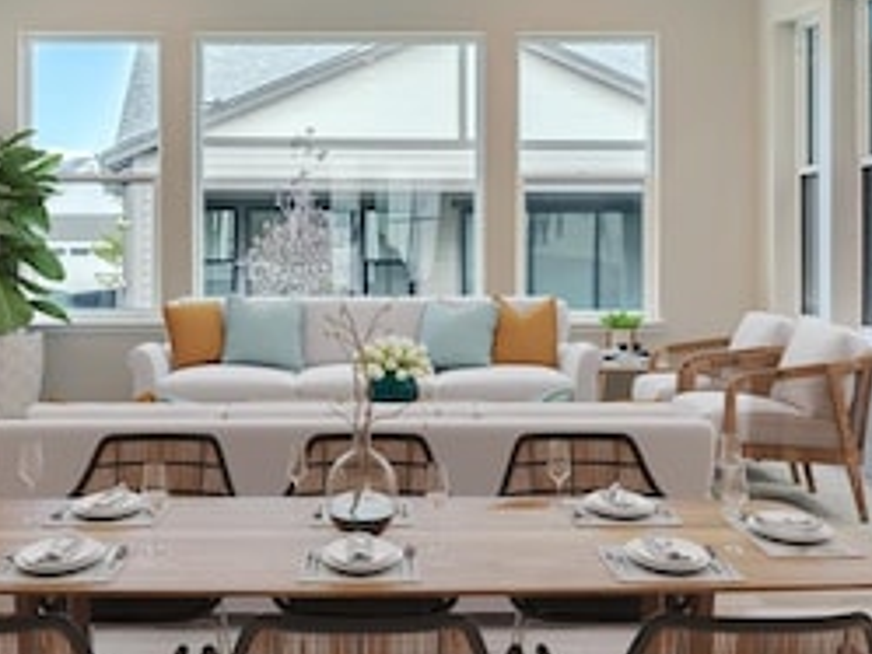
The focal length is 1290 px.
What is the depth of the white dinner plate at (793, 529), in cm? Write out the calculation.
Edge pixels: (744, 520), (832, 536)
Actual size ≈ 18.2 cm
Size in the image = sqrt((832 - 744)^2 + (536 - 520)^2) = 89 px
Depth = focal length * actual size / size in the image = 1290 * 18.2 / 89 = 263.8 cm
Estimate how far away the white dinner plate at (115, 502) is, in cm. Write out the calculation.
Edge pixels: (71, 516), (148, 496)
Actual size ≈ 17.4 cm
Size in the image = sqrt((148 - 71)^2 + (516 - 496)^2) = 80 px
Depth = focal length * actual size / size in the image = 1290 * 17.4 / 80 = 280.6 cm
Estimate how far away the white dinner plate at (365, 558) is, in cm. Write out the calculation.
Edge pixels: (315, 556), (406, 555)
Actual size ≈ 16.5 cm
Size in the image = sqrt((406 - 315)^2 + (556 - 555)^2) = 91 px
Depth = focal length * actual size / size in the image = 1290 * 16.5 / 91 = 233.9 cm
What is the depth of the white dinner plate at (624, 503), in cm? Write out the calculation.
Edge pixels: (585, 495), (657, 516)
Actual size ≈ 16.3 cm
Size in the image = sqrt((657 - 585)^2 + (516 - 495)^2) = 75 px
Depth = focal length * actual size / size in the image = 1290 * 16.3 / 75 = 280.4 cm
